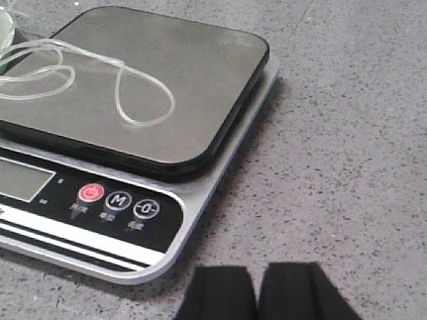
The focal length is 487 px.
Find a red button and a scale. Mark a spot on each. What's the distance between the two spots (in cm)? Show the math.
Red button: at (88, 195), depth ≈ 23.7 cm
Scale: at (111, 141), depth ≈ 24.7 cm
Difference in the image plane ≈ 2.8 cm
Depth difference = 24.7 - 23.7 = 1.0 cm
Distance = sqrt(difference in the image plane^2 + depth difference^2) = sqrt(2.8^2 + 1.0^2) = 3.0 cm
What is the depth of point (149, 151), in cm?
24.3
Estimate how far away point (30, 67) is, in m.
0.292
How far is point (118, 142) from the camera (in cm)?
24.6
